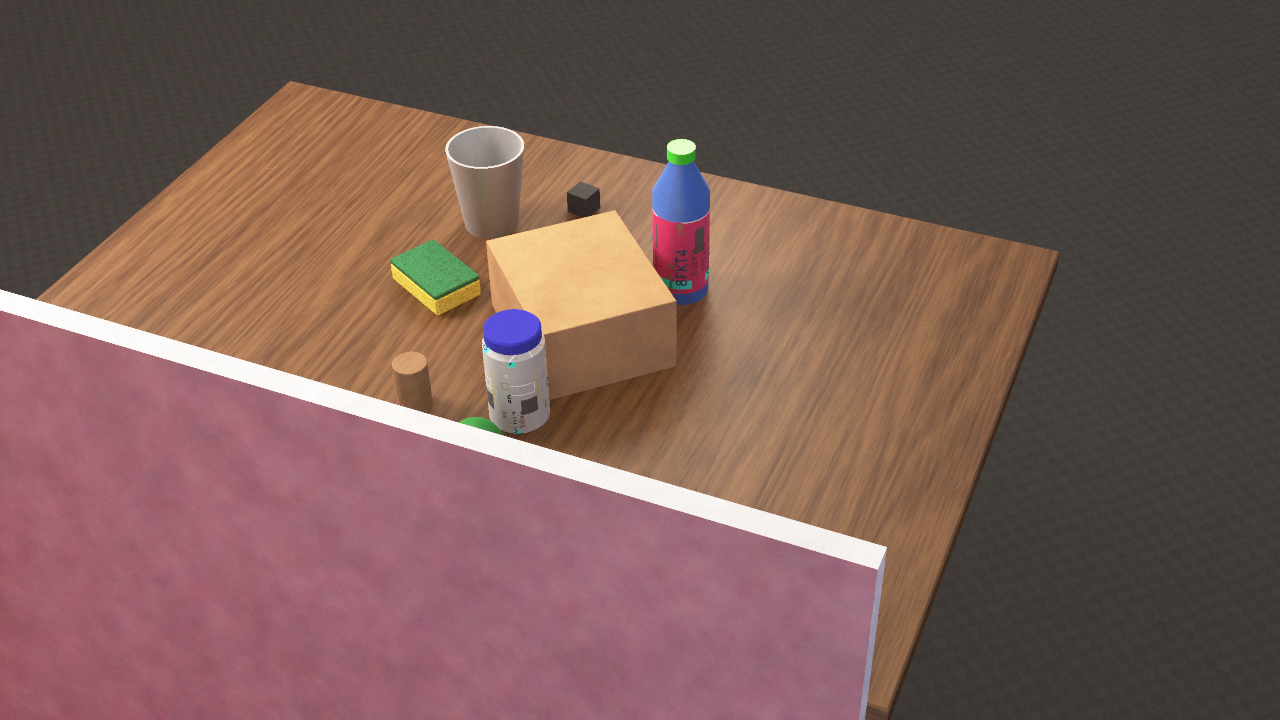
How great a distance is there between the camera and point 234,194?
1897 mm

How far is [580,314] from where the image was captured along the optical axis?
156.5cm

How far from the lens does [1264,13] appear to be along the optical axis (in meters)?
3.656

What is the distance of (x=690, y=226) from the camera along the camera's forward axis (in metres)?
1.651

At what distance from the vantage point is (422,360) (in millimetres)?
1562

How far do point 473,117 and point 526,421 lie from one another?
1.916 meters

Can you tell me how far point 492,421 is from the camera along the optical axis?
1.562 m

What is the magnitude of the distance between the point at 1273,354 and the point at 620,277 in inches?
62.07

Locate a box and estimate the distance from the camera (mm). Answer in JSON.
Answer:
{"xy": [587, 300], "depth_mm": 1583}

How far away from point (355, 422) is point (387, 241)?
0.780 meters

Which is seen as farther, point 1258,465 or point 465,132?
point 1258,465

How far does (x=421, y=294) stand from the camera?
1.715 metres

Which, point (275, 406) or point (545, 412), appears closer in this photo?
point (275, 406)

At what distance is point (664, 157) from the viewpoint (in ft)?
10.566

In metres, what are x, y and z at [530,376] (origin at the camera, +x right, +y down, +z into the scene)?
(-0.107, 0.016, 1.511)

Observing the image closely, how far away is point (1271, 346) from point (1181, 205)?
1.436 ft

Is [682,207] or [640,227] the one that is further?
[640,227]

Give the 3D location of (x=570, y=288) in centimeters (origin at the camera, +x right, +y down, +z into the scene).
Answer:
(-7.2, -7.4, 159.8)

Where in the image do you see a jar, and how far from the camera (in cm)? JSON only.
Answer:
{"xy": [515, 371], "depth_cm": 150.1}
